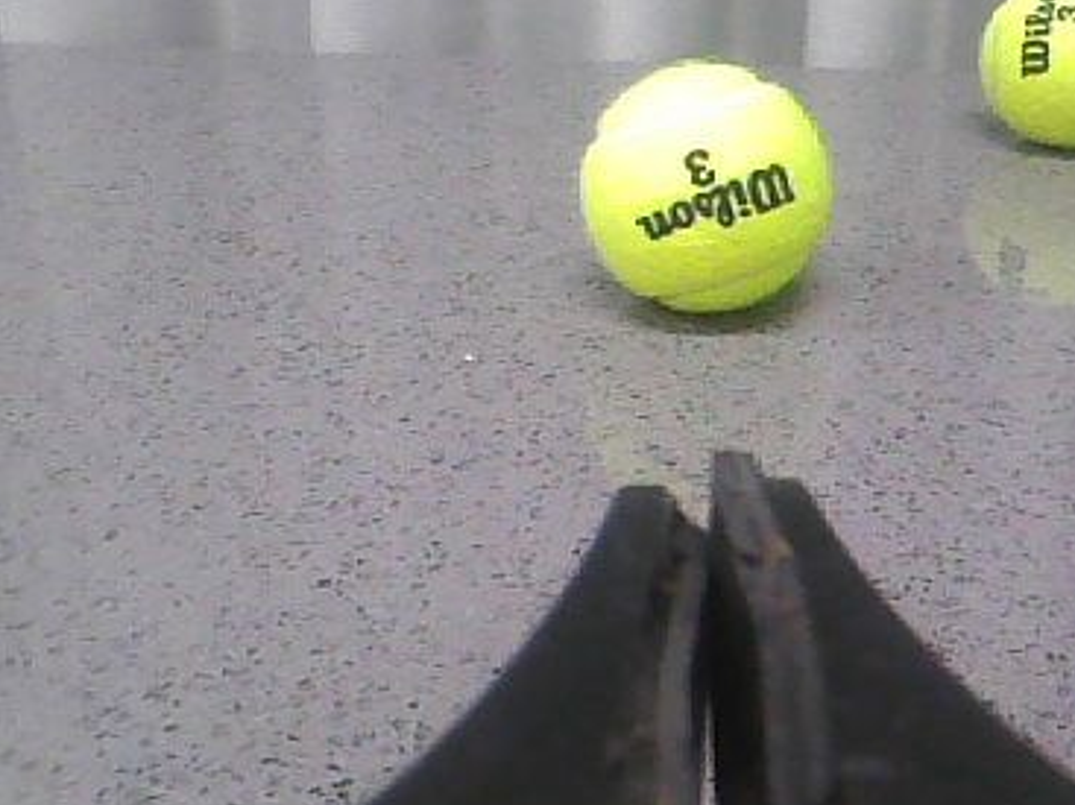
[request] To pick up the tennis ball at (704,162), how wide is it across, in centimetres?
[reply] 6.6 centimetres
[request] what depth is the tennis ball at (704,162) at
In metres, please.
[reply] 0.364 metres
